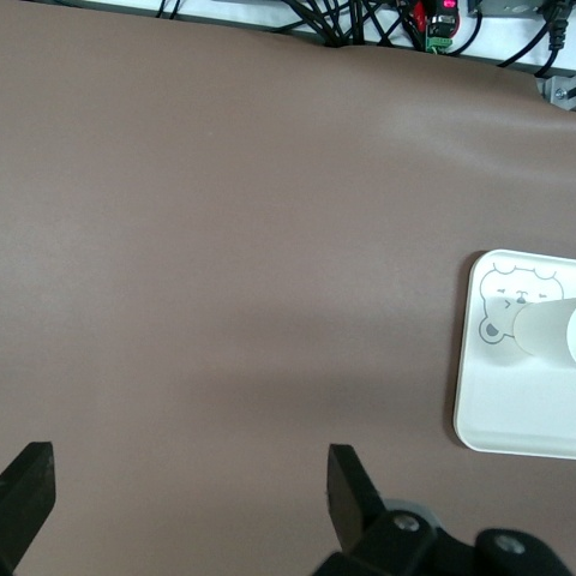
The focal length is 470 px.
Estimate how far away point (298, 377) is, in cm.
49.1
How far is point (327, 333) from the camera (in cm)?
49.5
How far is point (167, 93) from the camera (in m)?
0.477
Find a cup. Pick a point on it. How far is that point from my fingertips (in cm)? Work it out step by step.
Where the fingertips would meet: at (190, 469), depth ≈ 16.4 cm
Cup: at (558, 330), depth ≈ 44.7 cm
Ahead = object depth − fingertip depth = 44.7 − 16.4 = 28.3 cm
Right of the fingertips ≈ 33.9 cm
Down from the fingertips ≈ -2.6 cm
Straight-line distance = √(ahead² + right² + down²) = √(28.3² + 33.9² + (-2.6)²) = 44.2 cm
